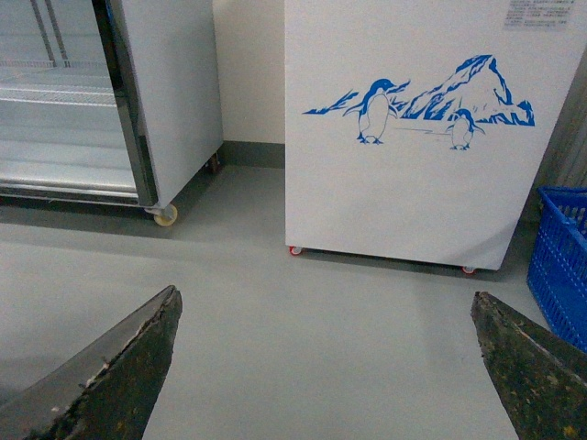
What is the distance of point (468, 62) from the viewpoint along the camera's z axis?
2.002 feet

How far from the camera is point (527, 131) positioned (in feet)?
2.090

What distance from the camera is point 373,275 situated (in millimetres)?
886

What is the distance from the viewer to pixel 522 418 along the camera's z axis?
3.17 inches

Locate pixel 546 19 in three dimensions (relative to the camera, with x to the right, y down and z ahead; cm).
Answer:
(39.3, -31.9, 56.5)

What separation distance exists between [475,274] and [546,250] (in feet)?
0.523

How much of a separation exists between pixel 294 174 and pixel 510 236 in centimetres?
46.2

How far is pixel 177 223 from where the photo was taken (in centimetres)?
107.4

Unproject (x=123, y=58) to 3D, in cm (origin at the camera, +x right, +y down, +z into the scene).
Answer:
(-34.2, -33.7, 73.2)

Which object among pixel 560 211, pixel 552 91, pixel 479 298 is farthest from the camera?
pixel 560 211

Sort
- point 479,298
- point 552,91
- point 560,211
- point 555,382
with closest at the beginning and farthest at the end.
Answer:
point 555,382 → point 479,298 → point 552,91 → point 560,211

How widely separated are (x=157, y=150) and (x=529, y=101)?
2.544 feet

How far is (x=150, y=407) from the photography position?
85 mm

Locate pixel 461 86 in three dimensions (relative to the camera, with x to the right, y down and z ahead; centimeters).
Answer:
(29.2, -23.9, 62.9)

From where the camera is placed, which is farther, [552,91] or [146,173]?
[146,173]

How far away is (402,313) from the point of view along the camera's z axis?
0.792 meters

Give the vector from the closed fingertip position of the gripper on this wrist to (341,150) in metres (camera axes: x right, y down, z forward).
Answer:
(0.087, -0.169, 0.625)

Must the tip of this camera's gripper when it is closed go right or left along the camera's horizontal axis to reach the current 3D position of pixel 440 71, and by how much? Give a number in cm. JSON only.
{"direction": "right", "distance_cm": 24.4}

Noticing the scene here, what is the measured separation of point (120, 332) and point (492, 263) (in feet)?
2.776

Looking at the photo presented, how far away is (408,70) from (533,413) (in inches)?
25.73

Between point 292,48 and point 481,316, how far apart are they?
0.653 metres

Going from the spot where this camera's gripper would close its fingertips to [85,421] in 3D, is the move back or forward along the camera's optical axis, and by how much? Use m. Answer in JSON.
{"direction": "back", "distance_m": 0.040}

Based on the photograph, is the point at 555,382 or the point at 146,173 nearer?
the point at 555,382

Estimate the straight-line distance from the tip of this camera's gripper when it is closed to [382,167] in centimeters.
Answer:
66.3

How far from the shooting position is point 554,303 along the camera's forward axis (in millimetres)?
734

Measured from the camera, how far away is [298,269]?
35.96 inches
